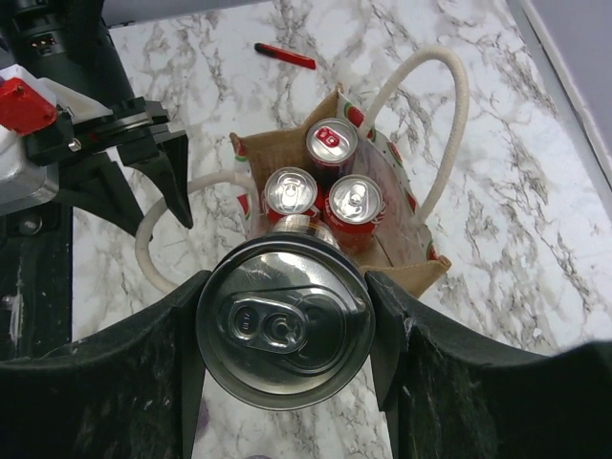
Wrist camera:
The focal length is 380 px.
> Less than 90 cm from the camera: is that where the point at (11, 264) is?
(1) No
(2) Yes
2
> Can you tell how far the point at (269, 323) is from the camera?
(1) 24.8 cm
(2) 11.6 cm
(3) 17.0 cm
2
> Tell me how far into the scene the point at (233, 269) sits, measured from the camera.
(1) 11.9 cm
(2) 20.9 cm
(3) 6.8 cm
1
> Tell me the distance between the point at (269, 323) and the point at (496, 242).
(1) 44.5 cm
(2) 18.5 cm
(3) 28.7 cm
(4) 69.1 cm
1
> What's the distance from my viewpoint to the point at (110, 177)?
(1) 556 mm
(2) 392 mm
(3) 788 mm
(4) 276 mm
4
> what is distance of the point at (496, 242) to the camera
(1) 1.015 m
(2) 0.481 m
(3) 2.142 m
2
